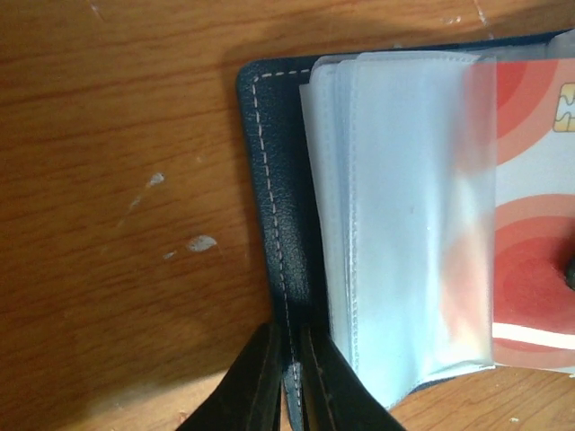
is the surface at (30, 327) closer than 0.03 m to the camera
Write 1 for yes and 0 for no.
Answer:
0
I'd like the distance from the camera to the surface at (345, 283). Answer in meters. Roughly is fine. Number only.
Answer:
0.09
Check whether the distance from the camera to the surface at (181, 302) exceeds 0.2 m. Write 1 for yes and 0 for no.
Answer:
0
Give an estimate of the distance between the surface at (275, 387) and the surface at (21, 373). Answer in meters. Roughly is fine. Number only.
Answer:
0.06
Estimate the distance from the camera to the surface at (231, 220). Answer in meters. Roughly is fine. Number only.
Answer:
0.08
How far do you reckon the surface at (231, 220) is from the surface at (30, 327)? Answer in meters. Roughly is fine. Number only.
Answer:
0.05
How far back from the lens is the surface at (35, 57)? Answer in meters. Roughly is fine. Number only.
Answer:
0.07
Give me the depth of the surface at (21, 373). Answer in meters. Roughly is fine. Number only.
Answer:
0.08
